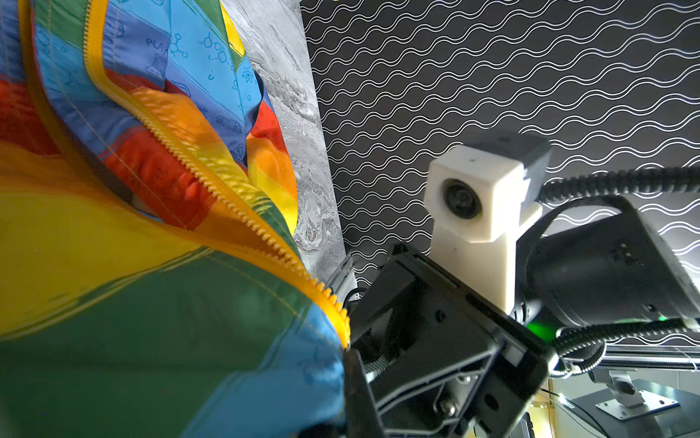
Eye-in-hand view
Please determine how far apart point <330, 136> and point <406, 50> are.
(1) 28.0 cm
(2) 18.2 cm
(1)
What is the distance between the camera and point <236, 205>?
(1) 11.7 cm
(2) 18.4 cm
(1)
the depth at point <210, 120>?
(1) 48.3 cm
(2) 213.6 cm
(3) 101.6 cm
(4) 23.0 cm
(4)
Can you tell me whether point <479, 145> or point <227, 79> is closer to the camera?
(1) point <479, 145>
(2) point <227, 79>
(1)
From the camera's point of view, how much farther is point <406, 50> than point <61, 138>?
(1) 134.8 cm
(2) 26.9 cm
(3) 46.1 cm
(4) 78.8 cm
(3)
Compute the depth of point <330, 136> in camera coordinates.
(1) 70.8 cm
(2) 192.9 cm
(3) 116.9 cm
(1)
